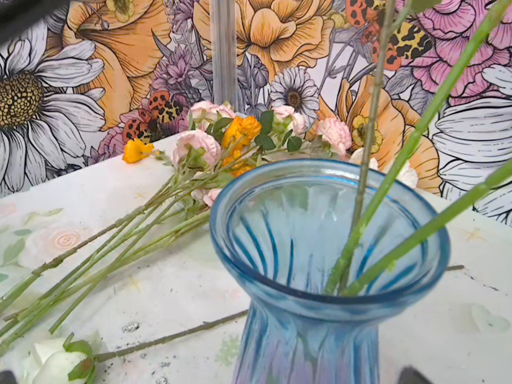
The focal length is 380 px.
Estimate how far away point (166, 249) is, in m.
0.50
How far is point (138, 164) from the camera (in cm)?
69.8
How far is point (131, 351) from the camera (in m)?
0.37
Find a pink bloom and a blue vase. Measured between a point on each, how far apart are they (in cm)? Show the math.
Pink bloom: pixel (195, 140), depth ~ 59.7 cm
Blue vase: pixel (282, 232), depth ~ 21.1 cm
Offset across the image ~ 9.8 cm
Depth offset = 59.7 - 21.1 = 38.6 cm
Straight-line distance = sqrt(offset across the image**2 + depth offset**2) = sqrt(9.8**2 + 38.6**2) = 39.8 cm
